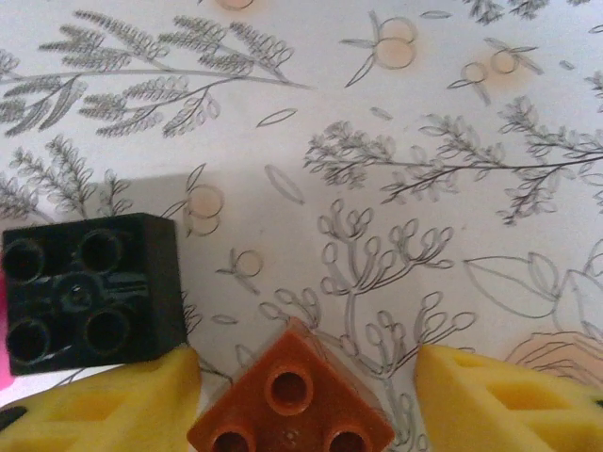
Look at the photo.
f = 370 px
Prompt: Along the viewing direction, how far away is the orange-brown brick at (x=290, y=407)?
Response: 7.4 centimeters.

Prompt: From the camera's viewpoint, is pixel (x=461, y=436) closer in than pixel (x=310, y=205)? Answer yes or no.
Response: Yes.

Prompt: Would you say pixel (x=587, y=141) sits under 20 centimeters away from the camera? Answer yes or no.
Response: Yes.

